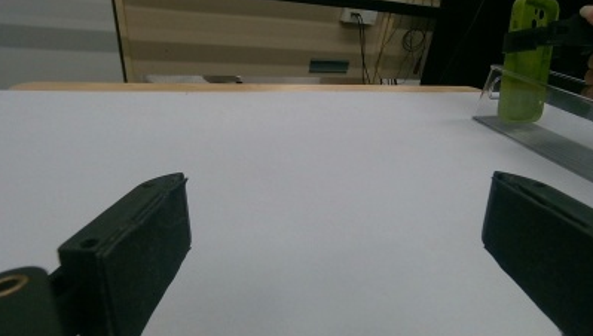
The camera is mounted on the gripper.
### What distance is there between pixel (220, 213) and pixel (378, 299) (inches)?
That's roughly 4.4 inches.

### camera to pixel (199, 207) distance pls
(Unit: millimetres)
It's about 218 millimetres away.

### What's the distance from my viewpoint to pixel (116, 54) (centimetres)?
The depth is 123.9 centimetres.

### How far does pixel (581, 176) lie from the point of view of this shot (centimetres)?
It's 33.0 centimetres away.

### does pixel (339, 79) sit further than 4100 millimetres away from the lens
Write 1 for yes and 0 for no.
0

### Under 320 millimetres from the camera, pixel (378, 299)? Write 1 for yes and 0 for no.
1

